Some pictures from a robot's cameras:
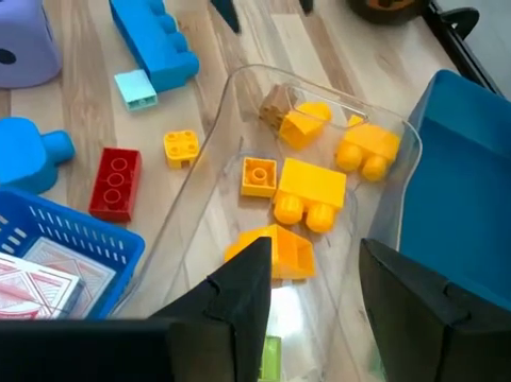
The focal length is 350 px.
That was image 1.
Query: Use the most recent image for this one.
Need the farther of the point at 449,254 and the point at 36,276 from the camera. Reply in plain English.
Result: Looks like the point at 449,254.
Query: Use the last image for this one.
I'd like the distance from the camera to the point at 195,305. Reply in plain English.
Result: 64 mm, roughly.
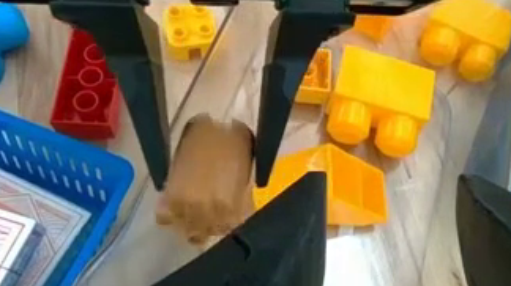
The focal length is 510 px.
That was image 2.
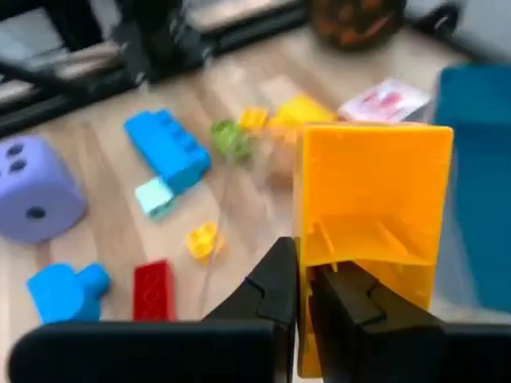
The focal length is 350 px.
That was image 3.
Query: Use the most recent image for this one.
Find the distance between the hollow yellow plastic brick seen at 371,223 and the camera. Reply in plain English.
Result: Roughly 90 mm from the viewpoint.
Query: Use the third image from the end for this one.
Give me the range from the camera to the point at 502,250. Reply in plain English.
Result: It's 371 mm away.
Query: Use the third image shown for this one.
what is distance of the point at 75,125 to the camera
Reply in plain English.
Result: Roughly 513 mm from the viewpoint.
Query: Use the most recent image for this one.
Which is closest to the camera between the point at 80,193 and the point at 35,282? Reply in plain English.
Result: The point at 35,282, by the look of it.
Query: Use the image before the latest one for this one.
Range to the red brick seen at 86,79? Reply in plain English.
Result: I'd estimate 324 mm.
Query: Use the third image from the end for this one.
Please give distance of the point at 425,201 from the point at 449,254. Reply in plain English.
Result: Roughly 66 mm.
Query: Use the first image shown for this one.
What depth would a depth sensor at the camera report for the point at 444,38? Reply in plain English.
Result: That's 537 mm.
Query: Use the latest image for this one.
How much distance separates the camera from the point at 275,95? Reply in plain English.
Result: It's 495 mm away.
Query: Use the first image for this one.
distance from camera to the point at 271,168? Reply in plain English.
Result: About 344 mm from the camera.
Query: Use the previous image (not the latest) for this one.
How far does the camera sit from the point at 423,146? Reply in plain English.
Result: Around 344 mm.
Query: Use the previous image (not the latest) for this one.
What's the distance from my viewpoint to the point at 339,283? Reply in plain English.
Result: Maybe 305 mm.
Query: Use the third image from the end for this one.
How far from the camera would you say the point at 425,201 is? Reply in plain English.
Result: About 387 mm.
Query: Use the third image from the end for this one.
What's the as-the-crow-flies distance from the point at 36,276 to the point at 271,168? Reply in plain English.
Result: The distance is about 208 mm.
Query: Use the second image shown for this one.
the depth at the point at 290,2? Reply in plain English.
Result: Looks like 192 mm.
